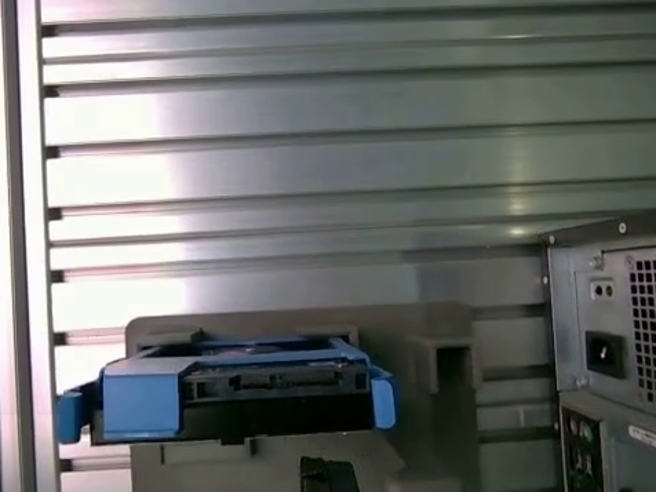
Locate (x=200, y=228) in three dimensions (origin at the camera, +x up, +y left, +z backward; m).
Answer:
(0.011, 0.082, -0.346)

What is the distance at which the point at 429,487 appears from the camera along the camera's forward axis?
20.3 cm

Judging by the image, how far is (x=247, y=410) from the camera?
18.9 cm

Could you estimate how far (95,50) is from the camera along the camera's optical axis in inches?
13.73

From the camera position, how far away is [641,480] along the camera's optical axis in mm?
272

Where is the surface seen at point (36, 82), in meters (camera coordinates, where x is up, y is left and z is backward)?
(0.106, 0.188, -0.343)

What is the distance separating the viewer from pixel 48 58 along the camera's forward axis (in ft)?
1.133

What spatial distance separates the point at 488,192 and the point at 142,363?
0.811 feet

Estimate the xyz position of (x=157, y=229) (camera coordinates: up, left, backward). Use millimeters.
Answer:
(11, 109, -344)

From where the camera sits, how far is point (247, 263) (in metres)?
0.347

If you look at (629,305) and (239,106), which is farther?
(239,106)

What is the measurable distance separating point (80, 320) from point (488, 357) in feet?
0.861

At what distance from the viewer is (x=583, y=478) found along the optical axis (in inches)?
12.67

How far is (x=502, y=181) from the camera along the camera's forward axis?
1.201 ft

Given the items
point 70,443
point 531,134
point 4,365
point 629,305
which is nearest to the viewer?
point 70,443

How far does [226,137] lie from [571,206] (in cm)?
23.1

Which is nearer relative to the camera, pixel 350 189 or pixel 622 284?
pixel 622 284

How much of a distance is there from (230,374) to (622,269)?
22.7 centimetres

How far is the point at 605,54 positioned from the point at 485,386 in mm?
236

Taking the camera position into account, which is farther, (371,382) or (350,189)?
(350,189)

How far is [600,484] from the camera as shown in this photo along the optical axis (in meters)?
0.304

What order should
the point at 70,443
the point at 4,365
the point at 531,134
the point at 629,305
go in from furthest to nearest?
the point at 531,134 → the point at 4,365 → the point at 629,305 → the point at 70,443

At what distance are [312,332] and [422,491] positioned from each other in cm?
14.0
